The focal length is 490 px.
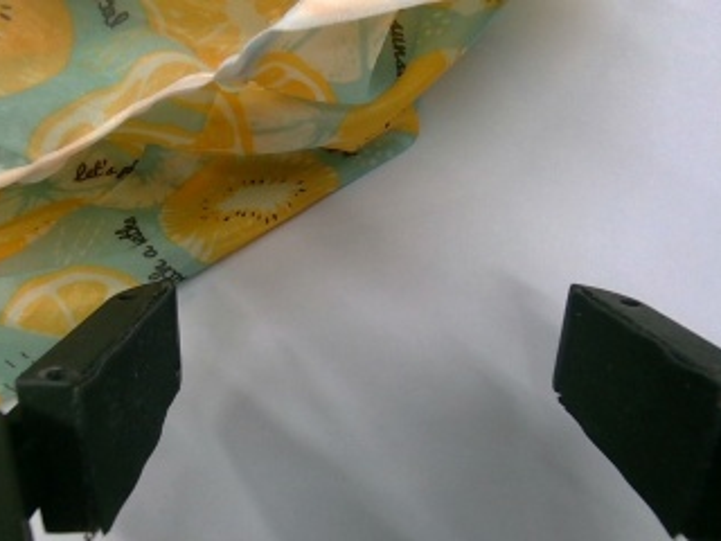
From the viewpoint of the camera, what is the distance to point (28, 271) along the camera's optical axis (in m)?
0.10

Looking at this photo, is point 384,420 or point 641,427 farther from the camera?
point 384,420

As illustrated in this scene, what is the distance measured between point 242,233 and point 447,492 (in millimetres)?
77

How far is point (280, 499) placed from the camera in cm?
10.4

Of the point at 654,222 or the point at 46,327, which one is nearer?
the point at 46,327

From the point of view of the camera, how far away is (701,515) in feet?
0.22

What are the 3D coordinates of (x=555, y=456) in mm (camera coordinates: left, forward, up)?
(-44, 114, -42)

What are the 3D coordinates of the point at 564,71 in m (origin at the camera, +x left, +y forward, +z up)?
(-0.066, 0.166, 0.065)

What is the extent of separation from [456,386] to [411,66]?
0.241 ft

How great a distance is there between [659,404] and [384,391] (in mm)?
58

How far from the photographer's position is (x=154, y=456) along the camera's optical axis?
10.5 cm

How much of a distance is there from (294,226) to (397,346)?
4.2 centimetres

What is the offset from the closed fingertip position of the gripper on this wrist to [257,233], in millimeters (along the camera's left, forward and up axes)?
(26, 11, 16)

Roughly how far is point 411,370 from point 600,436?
4.4cm

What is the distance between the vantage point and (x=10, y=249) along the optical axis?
0.10m

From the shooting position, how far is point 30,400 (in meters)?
0.06

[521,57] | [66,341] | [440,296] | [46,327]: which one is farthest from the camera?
[521,57]

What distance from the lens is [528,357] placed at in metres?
0.12

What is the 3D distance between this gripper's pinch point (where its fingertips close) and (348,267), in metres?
0.02

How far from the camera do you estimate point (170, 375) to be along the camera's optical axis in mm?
84

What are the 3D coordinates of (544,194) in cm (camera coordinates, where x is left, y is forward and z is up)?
(-5.2, 14.4, 2.1)

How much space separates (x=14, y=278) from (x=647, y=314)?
0.12 m

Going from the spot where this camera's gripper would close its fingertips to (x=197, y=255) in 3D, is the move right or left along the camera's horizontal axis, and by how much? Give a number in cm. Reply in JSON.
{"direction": "left", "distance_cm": 3.9}

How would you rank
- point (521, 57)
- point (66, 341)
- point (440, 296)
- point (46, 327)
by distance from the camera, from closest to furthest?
point (66, 341) < point (46, 327) < point (440, 296) < point (521, 57)

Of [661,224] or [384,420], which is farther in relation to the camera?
[661,224]

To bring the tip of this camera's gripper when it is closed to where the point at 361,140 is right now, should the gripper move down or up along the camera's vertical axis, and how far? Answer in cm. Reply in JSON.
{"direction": "up", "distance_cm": 3.8}

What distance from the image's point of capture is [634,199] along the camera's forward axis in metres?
0.15
